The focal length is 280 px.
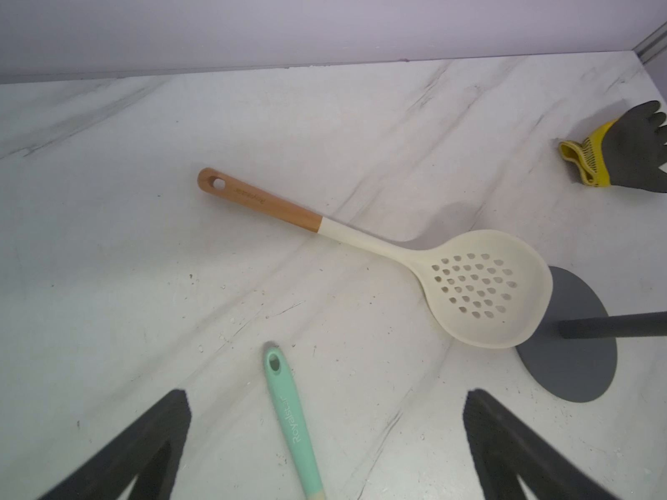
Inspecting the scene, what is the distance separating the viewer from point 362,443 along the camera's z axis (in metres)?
0.25

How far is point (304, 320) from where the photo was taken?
272 mm

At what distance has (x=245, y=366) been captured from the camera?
250 millimetres

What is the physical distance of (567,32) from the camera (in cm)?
45.9

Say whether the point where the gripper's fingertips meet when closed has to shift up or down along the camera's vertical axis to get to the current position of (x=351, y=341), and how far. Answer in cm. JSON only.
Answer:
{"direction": "down", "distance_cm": 3.5}

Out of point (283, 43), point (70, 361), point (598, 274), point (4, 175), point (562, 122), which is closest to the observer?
point (70, 361)

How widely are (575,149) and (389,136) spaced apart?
26.4 centimetres

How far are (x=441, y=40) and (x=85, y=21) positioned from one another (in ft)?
1.39

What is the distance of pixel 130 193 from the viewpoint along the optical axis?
0.27 metres

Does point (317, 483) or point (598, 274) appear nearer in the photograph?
point (317, 483)

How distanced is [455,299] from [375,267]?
9.3 centimetres

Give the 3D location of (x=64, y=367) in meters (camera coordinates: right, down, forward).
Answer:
(-0.214, 0.088, 0.222)

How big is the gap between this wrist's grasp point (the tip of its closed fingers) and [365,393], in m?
0.19

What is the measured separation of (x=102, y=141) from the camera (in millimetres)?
275

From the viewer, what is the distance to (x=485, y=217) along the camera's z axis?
0.35 metres

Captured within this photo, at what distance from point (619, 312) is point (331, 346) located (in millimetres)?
369

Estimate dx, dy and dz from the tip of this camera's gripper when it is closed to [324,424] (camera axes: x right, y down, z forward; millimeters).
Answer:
(-7, 96, 155)

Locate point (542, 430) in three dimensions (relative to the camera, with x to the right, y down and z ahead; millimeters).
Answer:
(214, 173, 292)

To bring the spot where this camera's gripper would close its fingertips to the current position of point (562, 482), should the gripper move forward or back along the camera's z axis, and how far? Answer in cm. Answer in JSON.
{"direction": "back", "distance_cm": 3.5}

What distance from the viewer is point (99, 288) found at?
0.24 m

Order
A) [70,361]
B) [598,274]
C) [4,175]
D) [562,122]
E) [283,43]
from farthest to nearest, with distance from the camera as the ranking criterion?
[562,122], [598,274], [283,43], [4,175], [70,361]

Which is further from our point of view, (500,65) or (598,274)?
(500,65)

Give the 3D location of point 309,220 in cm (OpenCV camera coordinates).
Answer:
(-2.5, -2.8, 28.3)

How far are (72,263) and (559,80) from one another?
27.08 inches

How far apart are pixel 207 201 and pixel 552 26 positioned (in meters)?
0.57

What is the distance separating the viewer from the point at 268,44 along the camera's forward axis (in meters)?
0.34

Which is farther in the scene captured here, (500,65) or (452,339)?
(500,65)
